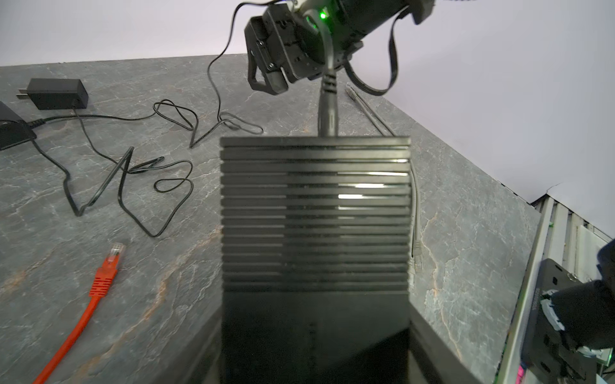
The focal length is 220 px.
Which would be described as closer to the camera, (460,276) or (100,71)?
(460,276)

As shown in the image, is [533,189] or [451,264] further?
[533,189]

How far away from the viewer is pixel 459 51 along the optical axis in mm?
509

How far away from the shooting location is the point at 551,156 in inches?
18.36

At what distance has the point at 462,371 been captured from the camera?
6.3 cm

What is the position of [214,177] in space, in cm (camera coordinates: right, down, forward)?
(-13.3, -1.4, 29.7)

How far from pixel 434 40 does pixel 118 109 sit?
66.9 cm

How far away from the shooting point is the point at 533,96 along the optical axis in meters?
0.453

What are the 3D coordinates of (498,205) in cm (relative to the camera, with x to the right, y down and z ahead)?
(36.2, 3.1, 41.9)

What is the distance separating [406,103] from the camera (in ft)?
1.994

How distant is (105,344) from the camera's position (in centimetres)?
17.3

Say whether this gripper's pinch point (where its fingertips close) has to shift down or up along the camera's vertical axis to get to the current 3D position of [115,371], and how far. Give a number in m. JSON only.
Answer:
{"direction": "down", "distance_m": 0.080}

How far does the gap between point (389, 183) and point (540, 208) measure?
0.646m

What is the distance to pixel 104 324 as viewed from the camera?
18.0cm

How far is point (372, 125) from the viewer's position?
490 mm

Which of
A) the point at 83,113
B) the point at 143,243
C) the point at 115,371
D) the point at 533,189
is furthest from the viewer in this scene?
the point at 533,189

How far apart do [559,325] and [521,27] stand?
1.649ft

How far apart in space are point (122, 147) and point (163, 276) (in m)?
0.191

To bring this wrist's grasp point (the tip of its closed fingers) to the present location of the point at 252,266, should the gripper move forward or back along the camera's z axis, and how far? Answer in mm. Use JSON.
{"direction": "back", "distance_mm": 26}

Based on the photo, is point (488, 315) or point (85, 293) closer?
point (85, 293)

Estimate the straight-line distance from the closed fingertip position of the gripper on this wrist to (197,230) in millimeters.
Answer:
199

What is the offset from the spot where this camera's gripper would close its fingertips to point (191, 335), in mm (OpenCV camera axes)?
(-104, 69, 95)

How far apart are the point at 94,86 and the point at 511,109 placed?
80.8 centimetres

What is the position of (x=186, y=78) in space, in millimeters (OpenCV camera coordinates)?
(-246, -204, 427)

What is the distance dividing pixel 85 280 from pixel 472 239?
0.485m

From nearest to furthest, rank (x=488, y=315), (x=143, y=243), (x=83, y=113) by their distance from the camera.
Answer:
(x=143, y=243) < (x=488, y=315) < (x=83, y=113)

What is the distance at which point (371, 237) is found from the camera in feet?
0.226
